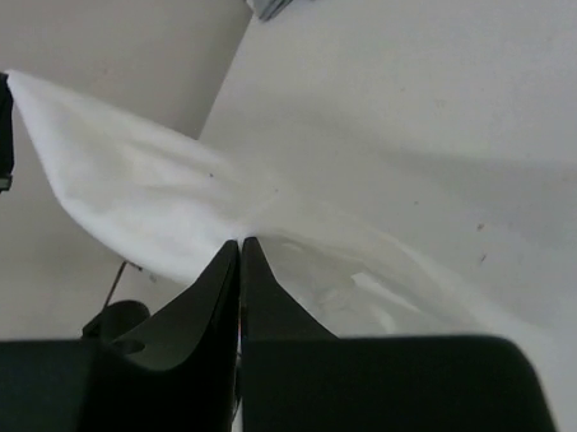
(1) please estimate depth for the clothes at (142, 181)
Reply in plain English.
Solution: Close to 22.9 centimetres.
(2) Along the viewing direction, how far away is the point at (549, 175)? Reply in plain English.
Solution: That's 40.1 centimetres.
(3) checking depth order, the point at (501, 110) or the point at (14, 57) nearer the camera? Reply in plain English.
Solution: Going with the point at (501, 110).
